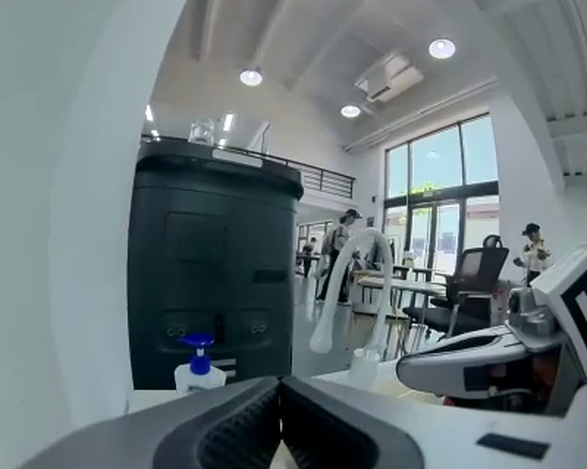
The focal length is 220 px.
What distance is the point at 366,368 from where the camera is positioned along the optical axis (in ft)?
1.243

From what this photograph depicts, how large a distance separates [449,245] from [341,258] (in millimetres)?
5430

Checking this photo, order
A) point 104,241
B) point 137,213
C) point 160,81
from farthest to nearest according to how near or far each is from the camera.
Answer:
point 160,81
point 137,213
point 104,241

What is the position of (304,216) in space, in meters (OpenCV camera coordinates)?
(0.334, -0.555, 6.698)

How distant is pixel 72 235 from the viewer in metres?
0.149

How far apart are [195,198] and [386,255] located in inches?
18.01

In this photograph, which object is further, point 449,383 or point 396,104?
point 396,104

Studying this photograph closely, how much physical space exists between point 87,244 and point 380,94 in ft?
18.925

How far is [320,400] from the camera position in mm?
71

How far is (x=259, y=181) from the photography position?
0.607 m

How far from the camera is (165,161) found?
480 mm

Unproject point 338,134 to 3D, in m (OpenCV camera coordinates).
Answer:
(1.380, -3.082, 6.584)

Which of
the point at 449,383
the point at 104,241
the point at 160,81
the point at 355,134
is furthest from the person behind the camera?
the point at 355,134

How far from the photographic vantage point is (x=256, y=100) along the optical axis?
5.378m

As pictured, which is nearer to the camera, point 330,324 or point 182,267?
point 330,324

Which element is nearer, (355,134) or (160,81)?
(160,81)

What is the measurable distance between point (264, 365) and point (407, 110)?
20.471 ft

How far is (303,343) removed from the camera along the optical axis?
198.5cm

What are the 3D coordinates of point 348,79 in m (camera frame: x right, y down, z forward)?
(1.380, -3.811, 4.945)

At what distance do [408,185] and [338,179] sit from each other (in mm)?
2114

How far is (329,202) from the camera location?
6.781 metres

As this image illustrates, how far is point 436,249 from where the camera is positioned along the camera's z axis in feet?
15.613

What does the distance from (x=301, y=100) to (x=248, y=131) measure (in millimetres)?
1787
